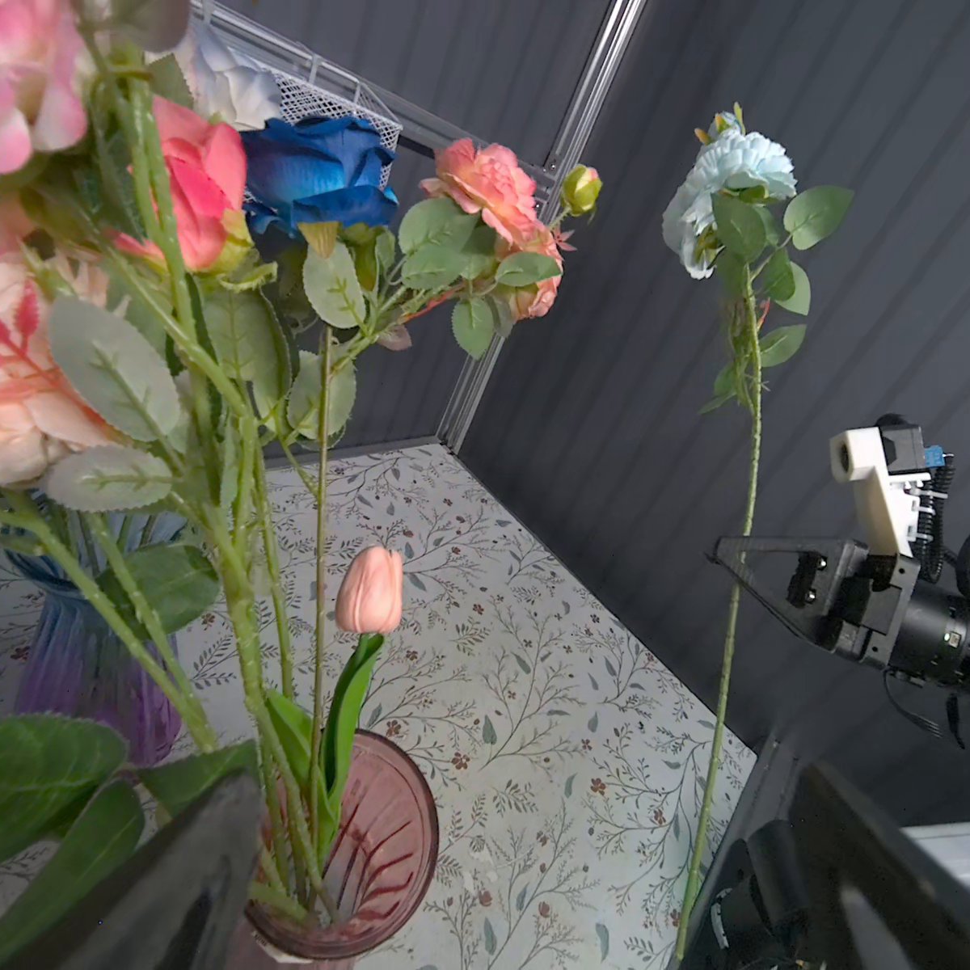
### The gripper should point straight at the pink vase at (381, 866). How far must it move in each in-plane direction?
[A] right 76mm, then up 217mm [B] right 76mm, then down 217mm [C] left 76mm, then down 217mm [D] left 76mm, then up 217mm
[C]

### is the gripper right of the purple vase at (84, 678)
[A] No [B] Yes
[B]

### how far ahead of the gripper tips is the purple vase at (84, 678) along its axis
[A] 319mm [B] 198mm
[B]

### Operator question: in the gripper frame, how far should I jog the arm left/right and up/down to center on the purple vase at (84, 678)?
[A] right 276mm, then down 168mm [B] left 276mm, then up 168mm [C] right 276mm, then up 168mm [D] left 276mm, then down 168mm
[D]

